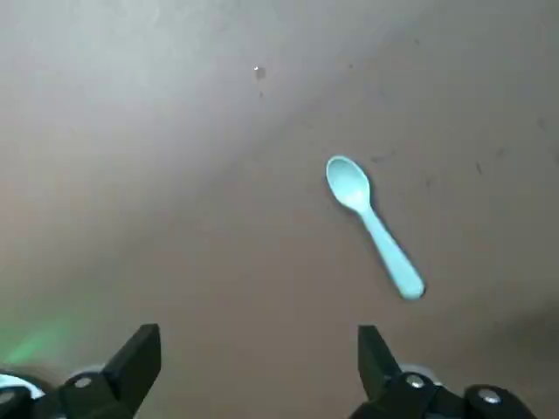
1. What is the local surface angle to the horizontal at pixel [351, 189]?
roughly 3°
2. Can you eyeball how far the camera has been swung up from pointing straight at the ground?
roughly 18°
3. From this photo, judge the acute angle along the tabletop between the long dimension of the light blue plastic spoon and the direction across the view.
roughly 54°
